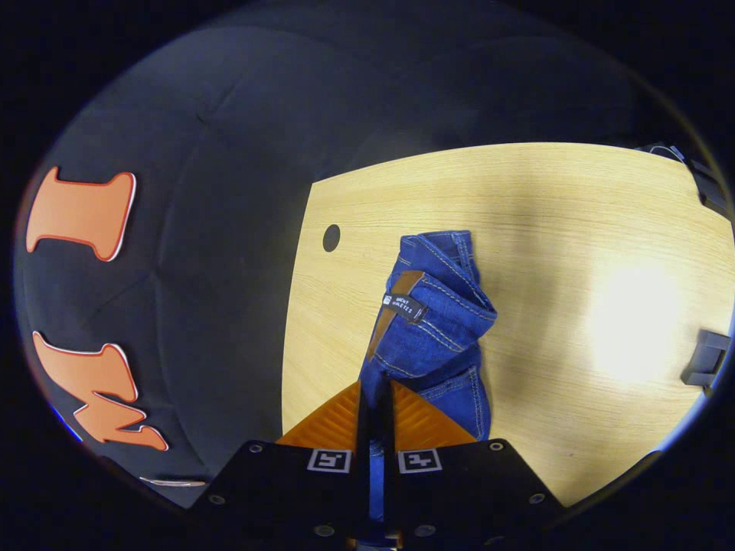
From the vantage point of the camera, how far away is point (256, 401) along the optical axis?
0.486 metres

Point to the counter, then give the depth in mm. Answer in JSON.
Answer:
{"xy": [570, 229], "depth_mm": 158}

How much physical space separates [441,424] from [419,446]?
0.066ft

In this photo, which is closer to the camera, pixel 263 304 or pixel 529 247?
pixel 529 247

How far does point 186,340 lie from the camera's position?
35.0 cm

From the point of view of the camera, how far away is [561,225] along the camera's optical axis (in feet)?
0.538

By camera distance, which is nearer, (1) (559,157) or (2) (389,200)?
(1) (559,157)

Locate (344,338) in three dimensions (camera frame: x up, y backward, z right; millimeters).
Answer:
(-114, -379, -36)

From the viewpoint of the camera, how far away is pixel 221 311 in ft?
1.342

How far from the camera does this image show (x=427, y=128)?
51.2 centimetres

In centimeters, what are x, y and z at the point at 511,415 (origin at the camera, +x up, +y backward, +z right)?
(-15.3, -17.0, 13.9)

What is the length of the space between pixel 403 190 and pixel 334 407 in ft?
0.992

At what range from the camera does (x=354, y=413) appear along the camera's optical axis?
0.100 metres

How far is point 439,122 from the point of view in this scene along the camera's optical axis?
19.84 inches

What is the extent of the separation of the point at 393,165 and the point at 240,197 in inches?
11.42

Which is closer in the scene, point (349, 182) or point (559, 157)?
point (559, 157)

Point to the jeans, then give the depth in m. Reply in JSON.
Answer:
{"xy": [436, 337], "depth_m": 0.133}

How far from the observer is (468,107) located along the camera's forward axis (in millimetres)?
474

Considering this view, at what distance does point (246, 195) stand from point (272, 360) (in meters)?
0.421
